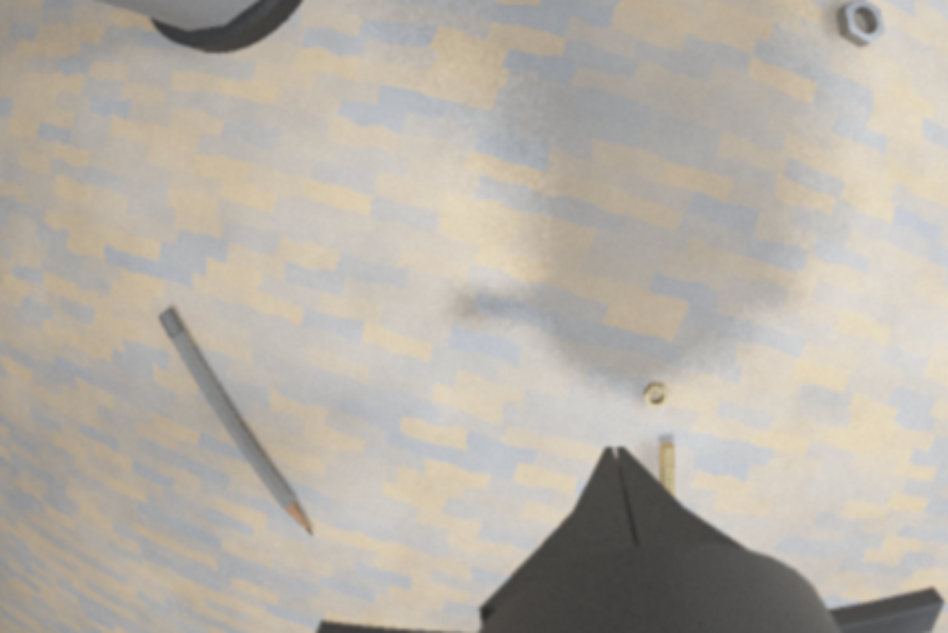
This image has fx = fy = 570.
Measured sideways from the fingers, the position of the pencil at (229, 416) is 17.4 cm left.
The distance from the fingertips to the nut at (656, 387) is 8.9 cm.
In the gripper frame, the vertical correction needed to align with the nut at (866, 16) is 16.0 cm up.
The estimated depth of the pencil at (229, 416) from the camera is 24.7 cm.
For a straight-on approach to the point at (23, 72), shift the end effector 32.1 cm left and 16.4 cm up.
